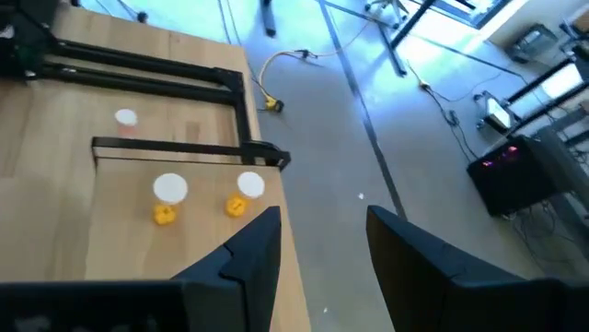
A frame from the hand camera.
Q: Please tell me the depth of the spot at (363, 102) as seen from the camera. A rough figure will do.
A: 92 in
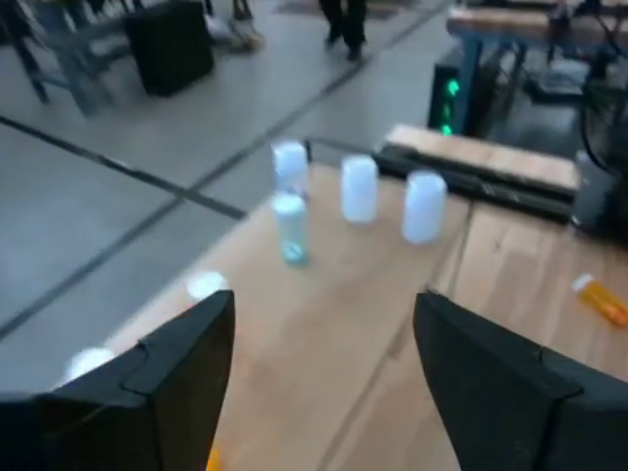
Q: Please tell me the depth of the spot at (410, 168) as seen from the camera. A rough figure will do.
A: 29 in
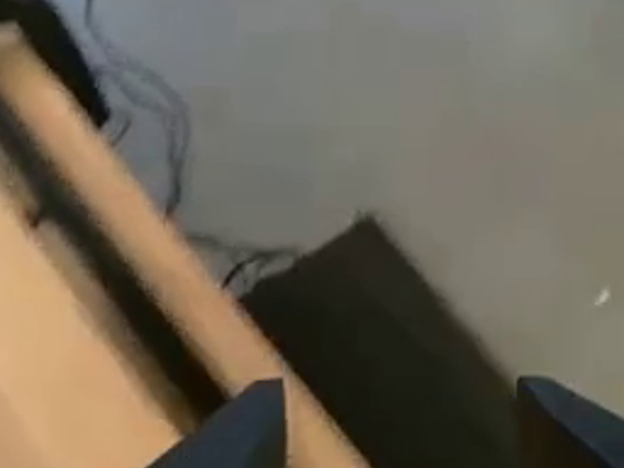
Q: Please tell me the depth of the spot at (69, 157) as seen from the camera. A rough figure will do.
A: 17 in
